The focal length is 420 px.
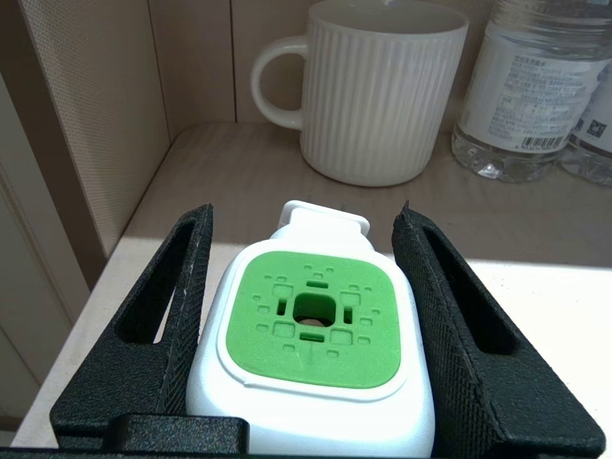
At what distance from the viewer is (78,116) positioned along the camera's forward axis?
0.179 m

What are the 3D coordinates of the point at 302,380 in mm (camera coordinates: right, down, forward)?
(-1, 27, 74)

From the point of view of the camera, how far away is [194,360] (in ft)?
0.263

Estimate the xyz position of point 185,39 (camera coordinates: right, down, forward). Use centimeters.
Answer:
(-9.2, -14.4, 30.9)

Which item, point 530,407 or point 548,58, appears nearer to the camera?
point 530,407

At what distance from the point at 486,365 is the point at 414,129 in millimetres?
204

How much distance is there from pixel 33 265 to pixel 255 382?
580 mm

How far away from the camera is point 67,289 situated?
55.7 cm

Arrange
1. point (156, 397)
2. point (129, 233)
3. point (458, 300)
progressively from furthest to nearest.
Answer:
point (129, 233) → point (458, 300) → point (156, 397)

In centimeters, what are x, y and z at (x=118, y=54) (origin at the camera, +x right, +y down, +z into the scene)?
(-10.4, -9.7, 22.2)

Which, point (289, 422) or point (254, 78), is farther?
point (254, 78)

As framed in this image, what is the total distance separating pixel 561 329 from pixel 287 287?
0.167 meters

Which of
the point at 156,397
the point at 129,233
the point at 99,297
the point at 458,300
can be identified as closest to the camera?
the point at 156,397

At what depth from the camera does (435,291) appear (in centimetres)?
9.1

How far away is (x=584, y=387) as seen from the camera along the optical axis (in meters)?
0.178

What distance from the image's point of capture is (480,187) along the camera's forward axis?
288 millimetres

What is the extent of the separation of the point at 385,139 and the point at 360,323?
7.64 inches

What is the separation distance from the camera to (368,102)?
0.248 m

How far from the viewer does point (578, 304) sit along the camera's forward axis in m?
0.213

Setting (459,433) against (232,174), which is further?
(232,174)

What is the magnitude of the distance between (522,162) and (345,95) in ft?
0.416

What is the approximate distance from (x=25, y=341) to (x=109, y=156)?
0.616m

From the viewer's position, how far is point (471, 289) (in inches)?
3.72
